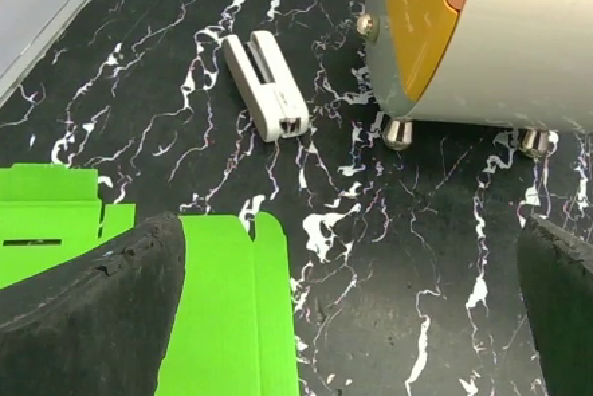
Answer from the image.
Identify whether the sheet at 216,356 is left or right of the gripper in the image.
left
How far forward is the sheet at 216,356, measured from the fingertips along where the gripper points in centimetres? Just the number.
5.6
